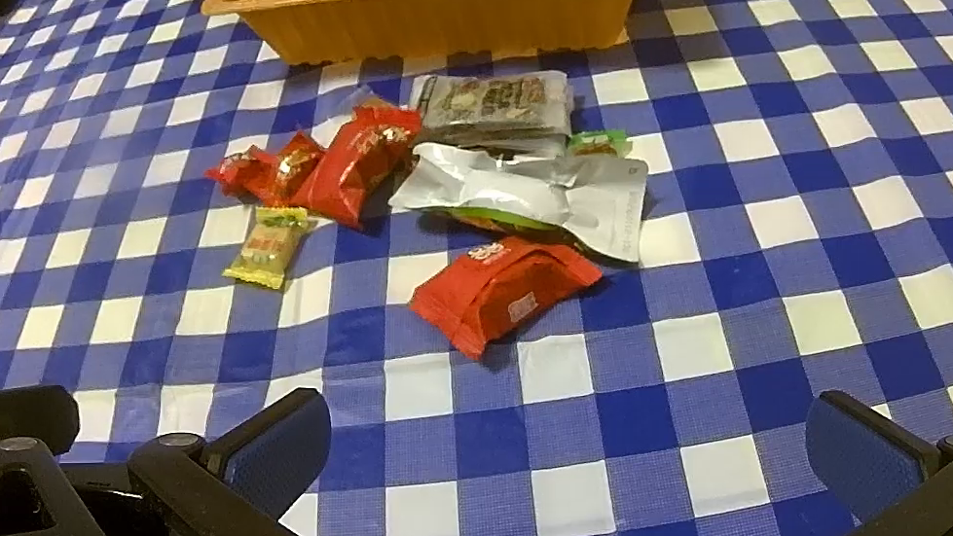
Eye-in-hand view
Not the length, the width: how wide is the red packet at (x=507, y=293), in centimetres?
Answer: Roughly 3.6 cm
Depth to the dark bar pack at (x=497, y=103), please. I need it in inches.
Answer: Roughly 14.3 in
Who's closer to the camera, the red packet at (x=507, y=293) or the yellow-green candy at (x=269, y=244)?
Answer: The red packet
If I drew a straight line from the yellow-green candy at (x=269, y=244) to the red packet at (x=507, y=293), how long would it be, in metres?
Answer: Roughly 0.132 m
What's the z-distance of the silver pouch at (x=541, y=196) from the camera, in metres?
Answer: Roughly 0.317 m
